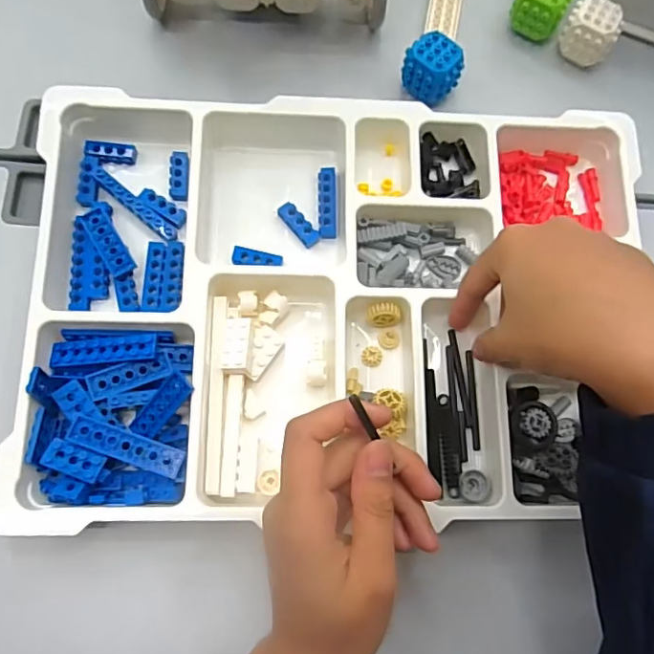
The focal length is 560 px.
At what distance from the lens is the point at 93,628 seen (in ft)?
1.028

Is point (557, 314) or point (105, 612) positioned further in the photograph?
point (105, 612)

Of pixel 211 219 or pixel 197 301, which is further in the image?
pixel 211 219

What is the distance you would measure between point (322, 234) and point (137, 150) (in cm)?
13.5

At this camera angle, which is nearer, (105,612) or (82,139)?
(105,612)

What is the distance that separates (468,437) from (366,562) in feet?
0.410

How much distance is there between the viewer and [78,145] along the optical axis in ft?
1.229

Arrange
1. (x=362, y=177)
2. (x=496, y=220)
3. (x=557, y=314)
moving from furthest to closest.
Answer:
(x=362, y=177) → (x=496, y=220) → (x=557, y=314)

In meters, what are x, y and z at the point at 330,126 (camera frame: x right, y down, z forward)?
(0.002, -0.127, 0.371)

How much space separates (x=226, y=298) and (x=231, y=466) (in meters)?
0.101

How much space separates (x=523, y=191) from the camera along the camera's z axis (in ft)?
1.264

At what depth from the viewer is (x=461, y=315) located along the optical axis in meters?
0.324

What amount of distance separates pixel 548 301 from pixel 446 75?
8.92 inches

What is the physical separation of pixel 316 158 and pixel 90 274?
0.545 feet

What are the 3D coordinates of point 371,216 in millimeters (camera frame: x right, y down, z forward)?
(28, -68, 360)

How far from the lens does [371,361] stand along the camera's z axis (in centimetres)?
35.0

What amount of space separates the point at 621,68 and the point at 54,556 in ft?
1.692

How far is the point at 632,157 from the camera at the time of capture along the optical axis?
37.1 cm

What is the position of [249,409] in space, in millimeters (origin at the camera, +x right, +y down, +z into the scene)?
(-46, 50, 335)

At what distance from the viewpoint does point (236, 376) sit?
33.4cm

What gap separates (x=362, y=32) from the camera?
0.437m

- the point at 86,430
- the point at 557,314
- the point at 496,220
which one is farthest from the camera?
the point at 496,220

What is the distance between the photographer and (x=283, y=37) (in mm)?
433
